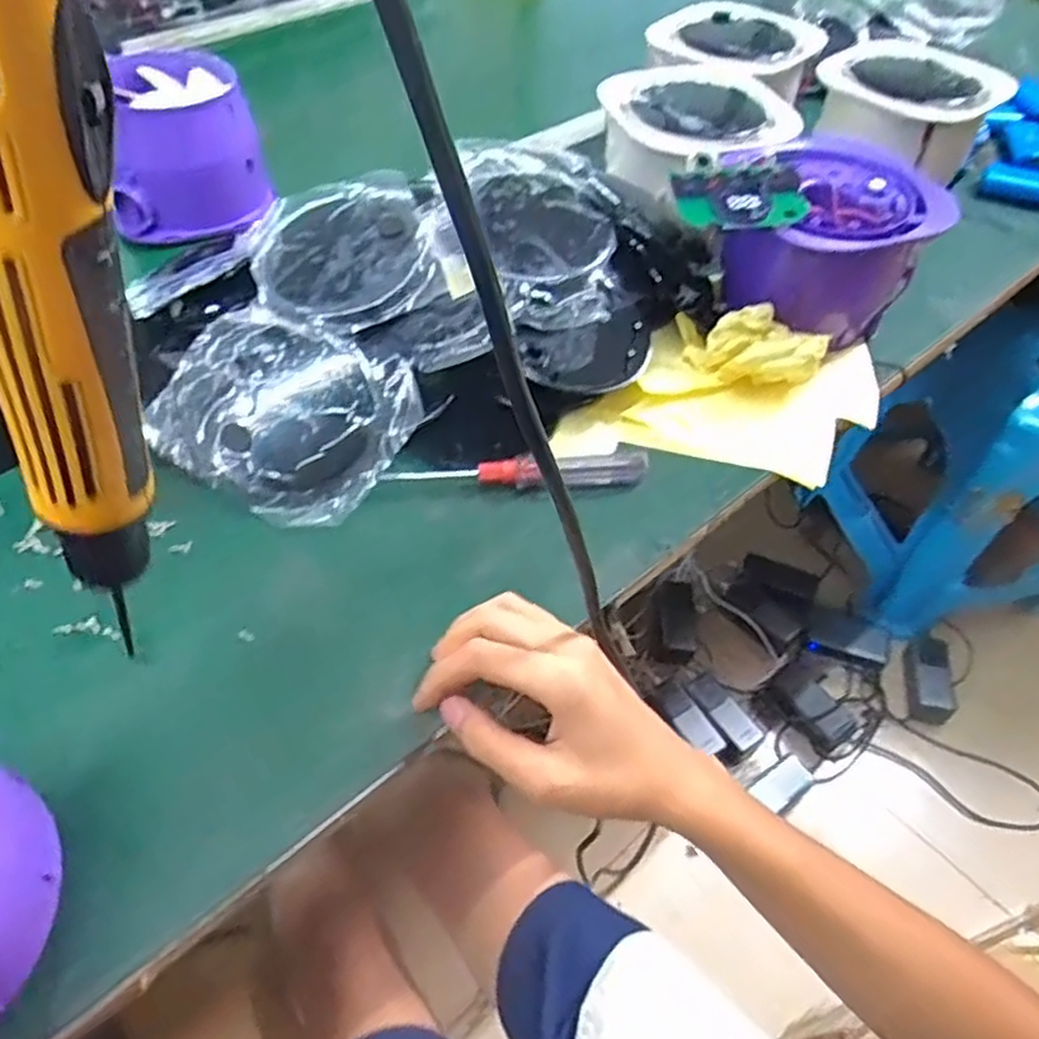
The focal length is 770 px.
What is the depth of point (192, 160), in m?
0.585
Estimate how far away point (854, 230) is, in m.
0.488
